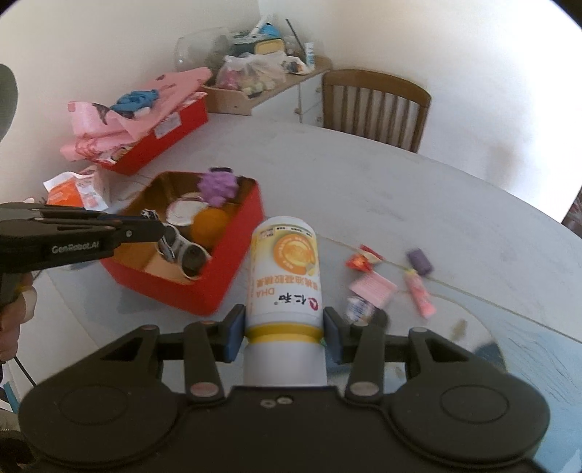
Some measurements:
<question>Am I right that the purple block at pixel (420, 260) is closer to the camera than the round dish at pixel (184, 211), or not? Format: JSON</question>
<answer>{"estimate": true}</answer>
<question>Which is nearer in depth, the white-and-yellow bottle at pixel (284, 269) or the small jar at pixel (358, 309)? Format: JSON</question>
<answer>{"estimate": "white-and-yellow bottle"}</answer>
<question>What's the depth to the red snack packet at pixel (362, 258) in meters? Format: JSON</question>
<answer>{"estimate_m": 0.310}</answer>
<question>distance from camera to the pink box at pixel (373, 286) in meters? Format: JSON</question>
<answer>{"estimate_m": 0.293}</answer>
<question>Estimate how far from the lens the purple plush at pixel (217, 187) is. Answer in meters. Format: JSON</question>
<answer>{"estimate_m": 0.331}</answer>
<question>Do you think the pink tube at pixel (420, 295) or the spot at (484, 250) is closer to the camera? Format: JSON</question>
<answer>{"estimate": "pink tube at pixel (420, 295)"}</answer>
